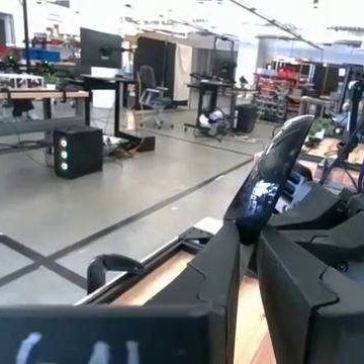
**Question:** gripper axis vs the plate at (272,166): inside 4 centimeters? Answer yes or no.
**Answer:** Yes

